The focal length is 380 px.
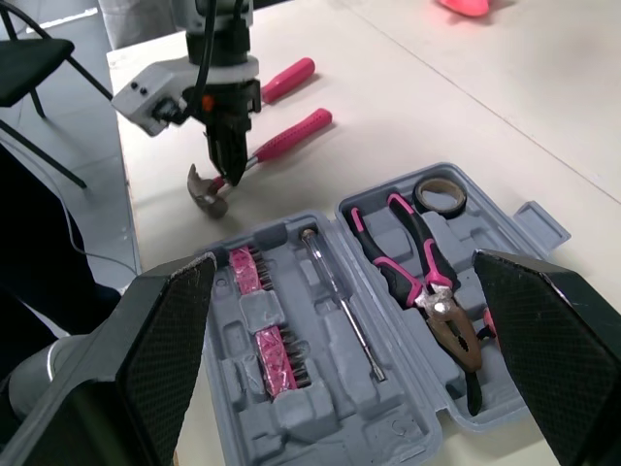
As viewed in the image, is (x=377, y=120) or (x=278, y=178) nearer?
(x=278, y=178)

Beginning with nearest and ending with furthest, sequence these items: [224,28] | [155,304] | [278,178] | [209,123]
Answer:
[155,304], [224,28], [209,123], [278,178]

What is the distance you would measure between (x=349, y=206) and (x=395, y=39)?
1.137 ft

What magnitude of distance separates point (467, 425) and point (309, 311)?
0.123m

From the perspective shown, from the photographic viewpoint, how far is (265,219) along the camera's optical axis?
0.350 m

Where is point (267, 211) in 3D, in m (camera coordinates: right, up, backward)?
(-0.041, 0.023, -0.356)

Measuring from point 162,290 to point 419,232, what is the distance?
25.6cm

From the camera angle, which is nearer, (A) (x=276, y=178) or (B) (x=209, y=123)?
(B) (x=209, y=123)

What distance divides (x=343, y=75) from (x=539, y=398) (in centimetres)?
48.4

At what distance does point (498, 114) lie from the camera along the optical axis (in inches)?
16.10

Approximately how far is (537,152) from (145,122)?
353 mm

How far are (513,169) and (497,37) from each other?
272 mm

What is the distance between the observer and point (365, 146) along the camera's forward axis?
0.398 meters

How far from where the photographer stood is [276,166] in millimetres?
396

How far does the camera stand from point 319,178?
14.82 inches

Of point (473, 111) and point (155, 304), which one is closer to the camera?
point (155, 304)

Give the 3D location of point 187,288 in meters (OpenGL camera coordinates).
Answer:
(-0.027, -0.011, -0.082)

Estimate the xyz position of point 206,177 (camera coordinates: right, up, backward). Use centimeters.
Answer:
(-11.0, 6.2, -39.9)

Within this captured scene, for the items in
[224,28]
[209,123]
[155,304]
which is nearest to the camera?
[155,304]

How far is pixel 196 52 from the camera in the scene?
28.3 centimetres

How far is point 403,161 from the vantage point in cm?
37.6

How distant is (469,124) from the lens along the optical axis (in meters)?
0.402

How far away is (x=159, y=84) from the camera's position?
0.897 feet
